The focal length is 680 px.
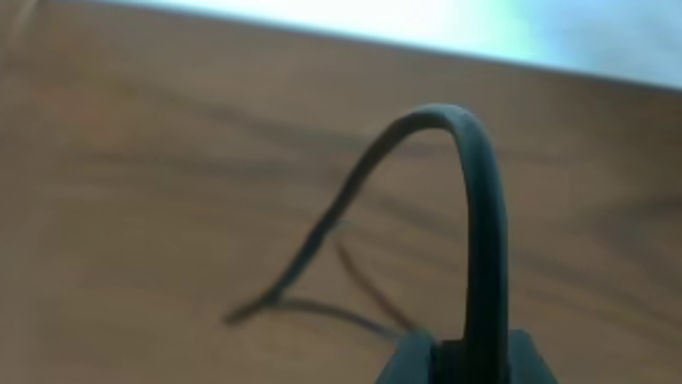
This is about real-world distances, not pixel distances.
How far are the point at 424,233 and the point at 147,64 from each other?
0.28 meters

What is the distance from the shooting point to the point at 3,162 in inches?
22.74

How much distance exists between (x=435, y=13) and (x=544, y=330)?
0.702 ft

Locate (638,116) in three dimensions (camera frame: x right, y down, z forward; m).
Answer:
(0.193, -0.048, 0.416)

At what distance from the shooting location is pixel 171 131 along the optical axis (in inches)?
21.12

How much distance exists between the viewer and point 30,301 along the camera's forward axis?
0.52 metres

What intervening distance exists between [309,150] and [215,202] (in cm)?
7.4

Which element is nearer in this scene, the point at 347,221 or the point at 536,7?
the point at 536,7

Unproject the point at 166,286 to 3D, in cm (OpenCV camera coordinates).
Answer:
(-11.2, 6.1, 48.6)

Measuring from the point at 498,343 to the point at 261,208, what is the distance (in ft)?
1.33

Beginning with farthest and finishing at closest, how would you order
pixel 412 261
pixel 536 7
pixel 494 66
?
pixel 494 66, pixel 412 261, pixel 536 7

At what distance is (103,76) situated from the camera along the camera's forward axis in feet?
1.91

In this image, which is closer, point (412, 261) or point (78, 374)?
point (412, 261)

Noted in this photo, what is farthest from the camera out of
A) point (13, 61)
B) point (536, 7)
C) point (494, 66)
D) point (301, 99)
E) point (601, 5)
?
point (13, 61)

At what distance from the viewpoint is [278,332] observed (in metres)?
0.45

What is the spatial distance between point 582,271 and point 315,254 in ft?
0.56

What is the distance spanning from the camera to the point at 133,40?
58.7 centimetres

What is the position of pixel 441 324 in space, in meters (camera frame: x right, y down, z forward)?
(0.062, 0.079, 0.413)

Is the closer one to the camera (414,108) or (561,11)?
(561,11)

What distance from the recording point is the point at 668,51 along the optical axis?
1.257ft

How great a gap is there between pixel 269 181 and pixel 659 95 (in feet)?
0.89

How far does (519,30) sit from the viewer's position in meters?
0.42

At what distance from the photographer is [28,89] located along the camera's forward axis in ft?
1.97
